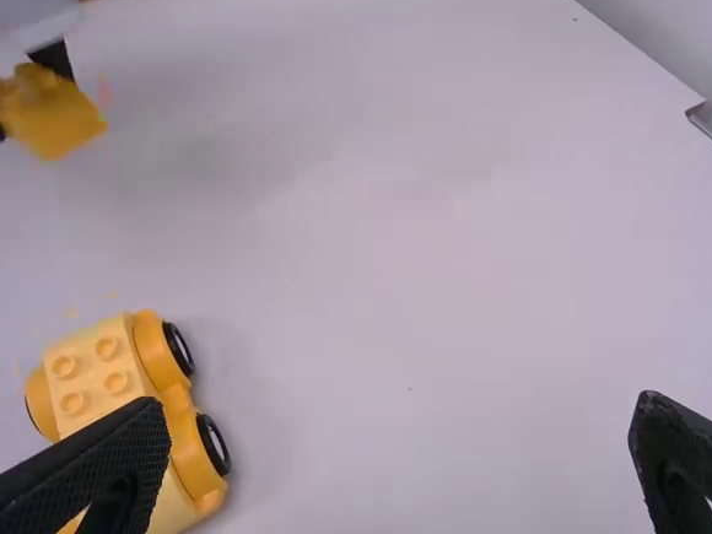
fingertip plane to the black wheel at x=211, y=436 (metres): 0.07
gripper centering move for the black wheel at x=211, y=436 (metres): 0.08 to the left, 0.08 down
